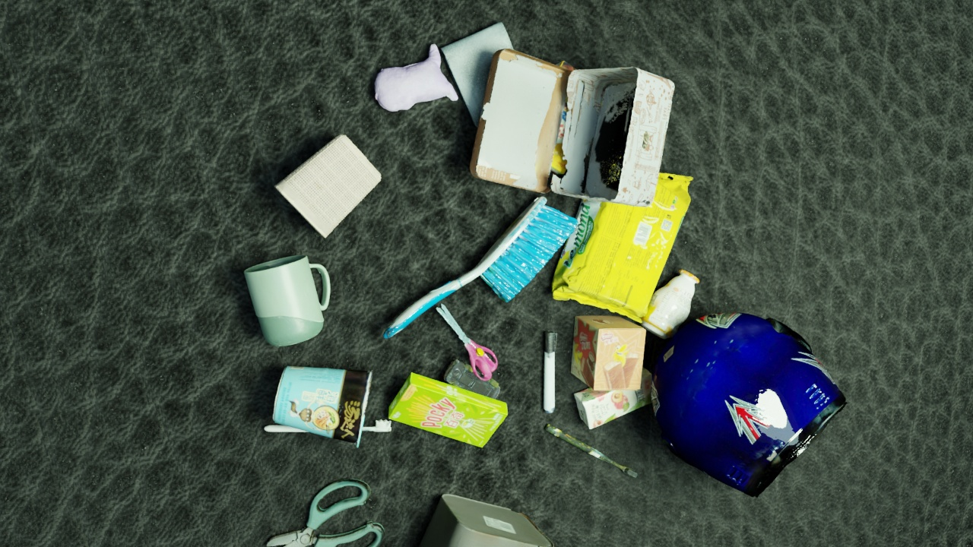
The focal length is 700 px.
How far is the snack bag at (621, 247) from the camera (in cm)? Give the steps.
Edge pixels: (663, 172), (609, 311)
Physical span across the view ≈ 22.6 cm
Span in pixels = sqrt((663 - 609)^2 + (311 - 172)^2) = 149 px
Depth = focal length * physical span / span in pixels = 700 * 22.6 / 149 = 106.2 cm
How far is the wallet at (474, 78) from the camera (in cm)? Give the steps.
Edge pixels: (442, 47), (476, 125)
Physical span across the view ≈ 12.1 cm
Span in pixels = sqrt((476 - 442)^2 + (125 - 47)^2) = 85 px
Depth = focal length * physical span / span in pixels = 700 * 12.1 / 85 = 99.6 cm
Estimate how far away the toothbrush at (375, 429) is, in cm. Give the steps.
Edge pixels: (265, 426), (391, 425)
Physical span across the view ≈ 18.2 cm
Span in pixels = sqrt((391 - 265)^2 + (426 - 425)^2) = 126 px
Depth = focal length * physical span / span in pixels = 700 * 18.2 / 126 = 101.1 cm
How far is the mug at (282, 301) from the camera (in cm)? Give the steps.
Edge pixels: (287, 256), (287, 346)
Physical span across the view ≈ 12.1 cm
Span in pixels = 346 - 256 = 90 px
Depth = focal length * physical span / span in pixels = 700 * 12.1 / 90 = 94.1 cm
